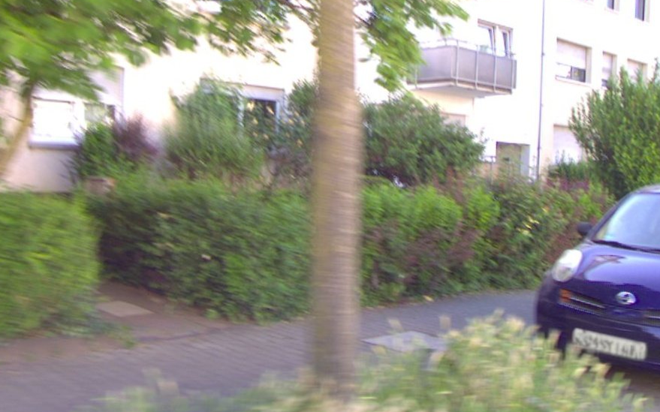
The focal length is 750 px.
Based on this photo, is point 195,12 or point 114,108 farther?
point 114,108

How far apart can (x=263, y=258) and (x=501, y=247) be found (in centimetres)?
419

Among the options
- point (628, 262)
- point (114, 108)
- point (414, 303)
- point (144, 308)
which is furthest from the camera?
point (114, 108)

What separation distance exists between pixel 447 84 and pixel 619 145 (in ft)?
22.8

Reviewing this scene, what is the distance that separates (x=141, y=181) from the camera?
348 inches

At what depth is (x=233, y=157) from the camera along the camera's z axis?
502 inches

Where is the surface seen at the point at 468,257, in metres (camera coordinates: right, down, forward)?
(1.70, 0.61, 9.40)

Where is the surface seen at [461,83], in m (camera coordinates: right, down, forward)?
(3.36, -3.03, 19.45)

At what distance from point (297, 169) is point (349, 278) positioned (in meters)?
7.85

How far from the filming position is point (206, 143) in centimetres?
1272

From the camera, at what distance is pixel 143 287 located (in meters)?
8.13

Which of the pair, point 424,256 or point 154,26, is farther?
point 424,256

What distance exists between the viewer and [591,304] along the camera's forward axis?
228 inches

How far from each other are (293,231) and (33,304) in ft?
9.05

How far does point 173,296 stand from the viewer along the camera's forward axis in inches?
274

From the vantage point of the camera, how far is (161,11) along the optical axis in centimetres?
501

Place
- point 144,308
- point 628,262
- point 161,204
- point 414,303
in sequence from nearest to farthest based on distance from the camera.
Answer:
point 628,262
point 144,308
point 161,204
point 414,303

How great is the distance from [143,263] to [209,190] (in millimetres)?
4990

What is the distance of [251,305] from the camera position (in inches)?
279

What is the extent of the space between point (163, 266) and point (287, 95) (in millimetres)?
7667

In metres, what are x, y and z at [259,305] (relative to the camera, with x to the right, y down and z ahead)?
(-0.68, 0.91, 7.12)

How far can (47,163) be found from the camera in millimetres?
12515

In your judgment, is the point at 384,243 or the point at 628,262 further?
the point at 384,243
